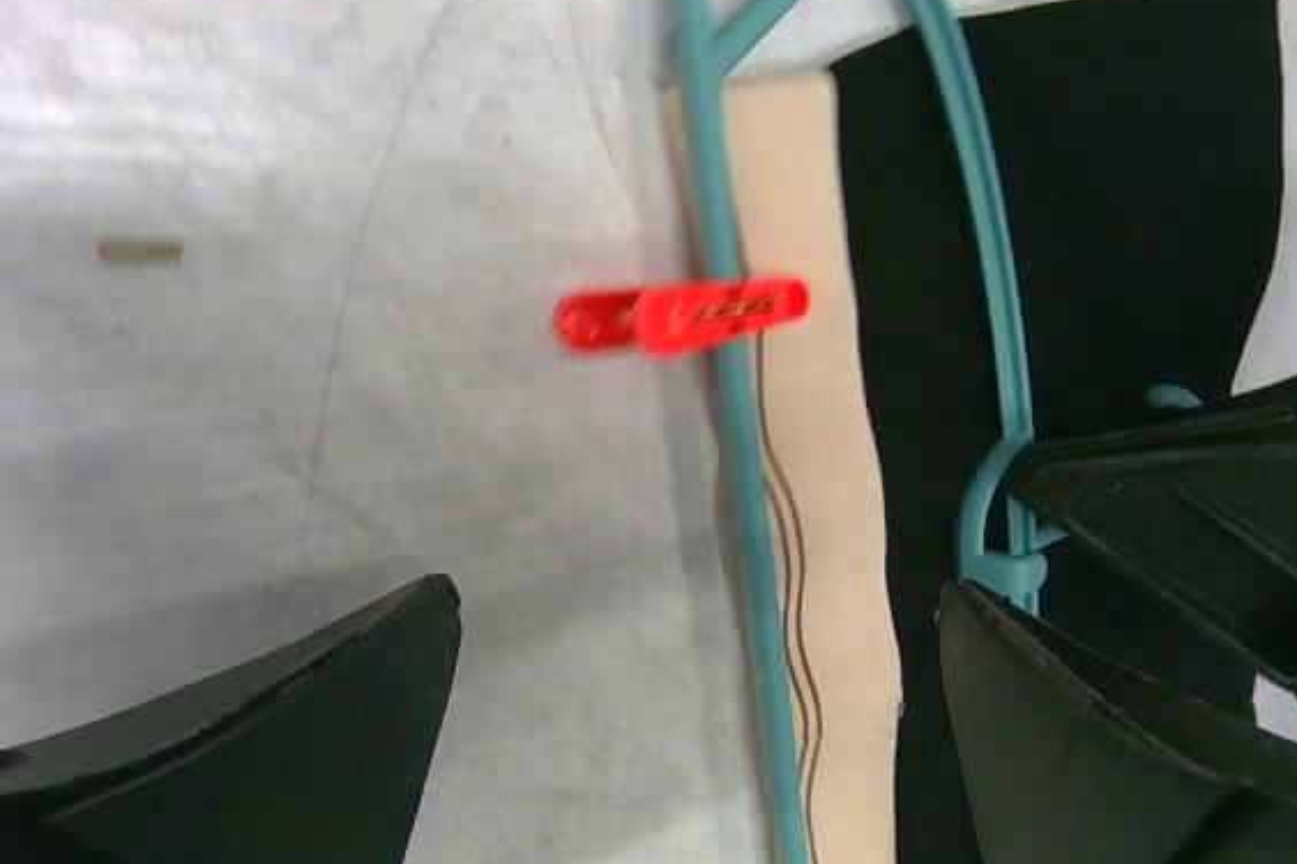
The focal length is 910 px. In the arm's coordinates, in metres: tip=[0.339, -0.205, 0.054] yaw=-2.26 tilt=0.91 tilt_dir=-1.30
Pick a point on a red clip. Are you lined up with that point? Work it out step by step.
Red clip: pixel (699, 314)
Going straight down, the gripper lands at: (596, 549)
Error right in the image ~ 0.016 m
Error up in the image ~ 0.045 m
Image right, in the arm's axes = (cos(yaw), sin(yaw)) = (cos(-2.26), sin(-2.26)) = (-0.636, -0.772)
Image up, in the arm's axes = (-sin(yaw), cos(yaw)) = (0.772, -0.636)
Move = error right * image right + error up * image up = 0.016 * (-0.636, -0.772) + 0.045 * (0.772, -0.636) = (0.025, -0.041) m
New position = tip + move = (0.339, -0.205) + (0.025, -0.041) = (0.364, -0.246) m
Length of the move = sqrt(0.025**2 + (-0.041)**2) = 0.048 m
Lined up (within 0.02 m)? 0.048 >= 0.02, so no
